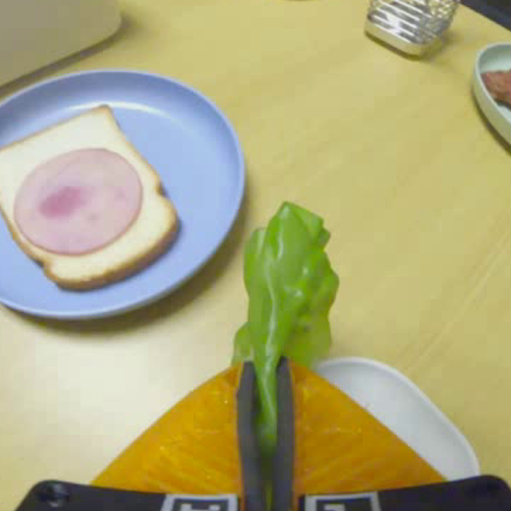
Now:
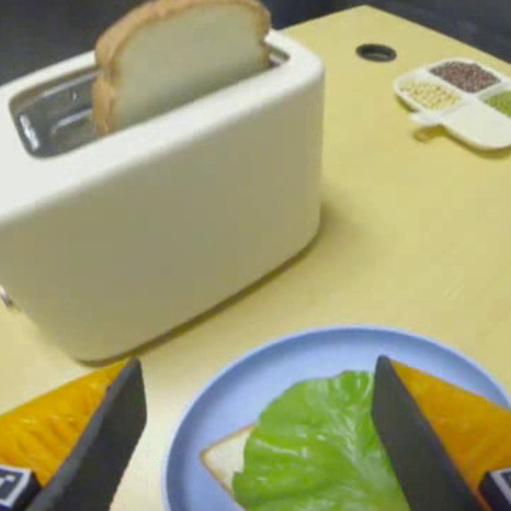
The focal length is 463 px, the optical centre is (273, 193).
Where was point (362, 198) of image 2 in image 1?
[166, 17]
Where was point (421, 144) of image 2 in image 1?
out of view
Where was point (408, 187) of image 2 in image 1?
[205, 16]
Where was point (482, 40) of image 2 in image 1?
out of view
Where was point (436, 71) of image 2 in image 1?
out of view
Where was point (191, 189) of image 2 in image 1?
out of view
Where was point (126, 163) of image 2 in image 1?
out of view
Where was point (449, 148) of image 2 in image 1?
out of view
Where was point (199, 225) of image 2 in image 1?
out of view
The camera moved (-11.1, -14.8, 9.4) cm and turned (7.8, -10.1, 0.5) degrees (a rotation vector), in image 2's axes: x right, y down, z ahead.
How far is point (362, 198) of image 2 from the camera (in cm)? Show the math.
Same point in image 1: (166, 17)
Lens distortion: too large to triangulate
Estimated depth ≈ 39.6 cm
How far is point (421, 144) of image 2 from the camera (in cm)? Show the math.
Same point in image 1: out of view, so can't triangulate
Estimated depth ≈ 45.0 cm
